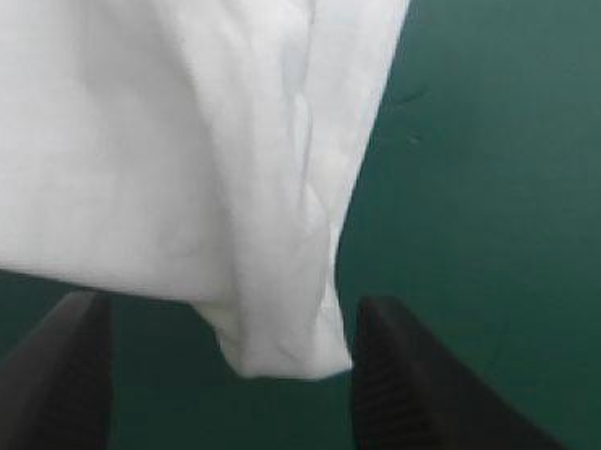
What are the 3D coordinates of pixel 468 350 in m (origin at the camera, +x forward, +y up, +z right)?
(0.203, -0.030, 0.040)

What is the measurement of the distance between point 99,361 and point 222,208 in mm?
72

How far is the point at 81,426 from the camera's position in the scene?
4.06 inches

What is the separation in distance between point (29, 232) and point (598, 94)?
0.134m

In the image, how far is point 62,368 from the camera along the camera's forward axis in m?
0.094

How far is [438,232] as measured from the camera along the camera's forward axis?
19.3cm

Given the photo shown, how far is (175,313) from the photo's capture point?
0.199 metres

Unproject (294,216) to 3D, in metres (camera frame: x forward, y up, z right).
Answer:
(0.168, 0.002, -0.001)

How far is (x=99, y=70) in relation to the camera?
0.579ft

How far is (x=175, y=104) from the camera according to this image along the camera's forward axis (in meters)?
0.174

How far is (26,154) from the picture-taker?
0.183 metres

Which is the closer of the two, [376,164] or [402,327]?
[402,327]

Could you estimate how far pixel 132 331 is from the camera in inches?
7.88

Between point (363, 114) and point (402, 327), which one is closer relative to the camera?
point (402, 327)

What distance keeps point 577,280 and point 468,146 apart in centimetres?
4.1

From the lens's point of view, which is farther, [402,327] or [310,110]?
[310,110]

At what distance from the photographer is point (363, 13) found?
171 mm

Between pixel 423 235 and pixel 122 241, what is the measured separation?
71mm

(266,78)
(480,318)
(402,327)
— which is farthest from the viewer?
(480,318)

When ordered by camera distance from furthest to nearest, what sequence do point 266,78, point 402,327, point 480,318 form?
point 480,318, point 266,78, point 402,327

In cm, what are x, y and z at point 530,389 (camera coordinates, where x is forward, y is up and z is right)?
(20.6, -3.9, 5.5)

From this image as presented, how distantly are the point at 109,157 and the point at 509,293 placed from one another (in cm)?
10.0

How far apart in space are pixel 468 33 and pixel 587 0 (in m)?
0.025
